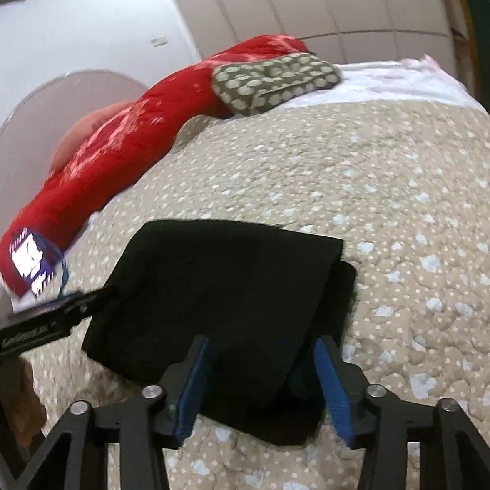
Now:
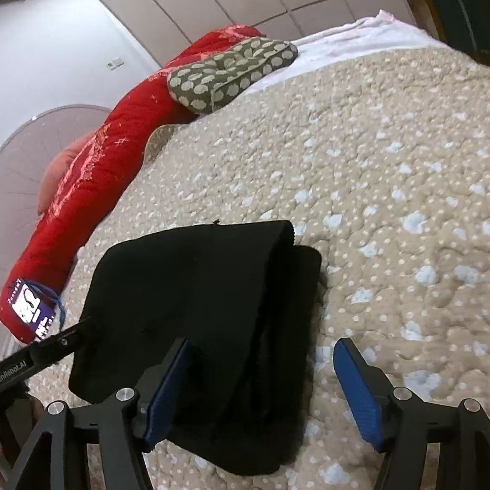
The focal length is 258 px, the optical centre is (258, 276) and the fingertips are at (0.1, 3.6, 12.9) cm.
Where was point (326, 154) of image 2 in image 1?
[363, 188]
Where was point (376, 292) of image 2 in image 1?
[396, 310]
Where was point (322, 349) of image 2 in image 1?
[347, 347]
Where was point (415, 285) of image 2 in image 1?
[426, 310]
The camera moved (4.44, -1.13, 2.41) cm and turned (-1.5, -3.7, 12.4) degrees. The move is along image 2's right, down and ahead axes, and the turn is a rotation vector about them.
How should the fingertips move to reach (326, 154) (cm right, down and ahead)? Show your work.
Match in image 1: (363, 188)
Lens distortion: too large to triangulate
Estimated depth ≈ 22.9 cm
Right of the camera ≈ 6.7 cm
Down from the camera ≈ -12.1 cm
Offset = (right, down, depth) - fingertips = (6.7, -12.1, 22.9) - (0.1, 3.6, 12.9) = (6.6, -15.7, 10.0) cm
Is that point where the fingertips would close? no
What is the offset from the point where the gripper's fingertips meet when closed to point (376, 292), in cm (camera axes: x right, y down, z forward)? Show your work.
Match in image 1: (396, 310)
Lens distortion: too large to triangulate
Estimated depth ≈ 13.1 cm
Right of the camera ≈ 6.5 cm
Down from the camera ≈ 0.9 cm
Offset = (right, down, depth) - fingertips = (6.5, 0.9, 13.1) - (0.1, 3.6, 12.9) = (6.4, -2.7, 0.2) cm
Is that point where the fingertips would close? no
